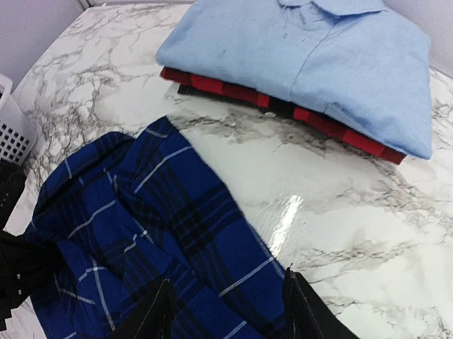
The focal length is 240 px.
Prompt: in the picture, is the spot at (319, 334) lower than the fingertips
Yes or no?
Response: Yes.

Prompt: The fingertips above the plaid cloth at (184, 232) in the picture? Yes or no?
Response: No.

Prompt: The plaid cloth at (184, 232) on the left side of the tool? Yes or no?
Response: yes

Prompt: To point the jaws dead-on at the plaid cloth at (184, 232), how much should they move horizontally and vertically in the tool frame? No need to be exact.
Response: To line the gripper up with the plaid cloth at (184, 232) in its own frame, it should move 3cm to the left and 5cm down.

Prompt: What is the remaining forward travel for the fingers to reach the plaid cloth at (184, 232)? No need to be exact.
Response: The fingertips would come level with the plaid cloth at (184, 232) after a forward move of 9cm.

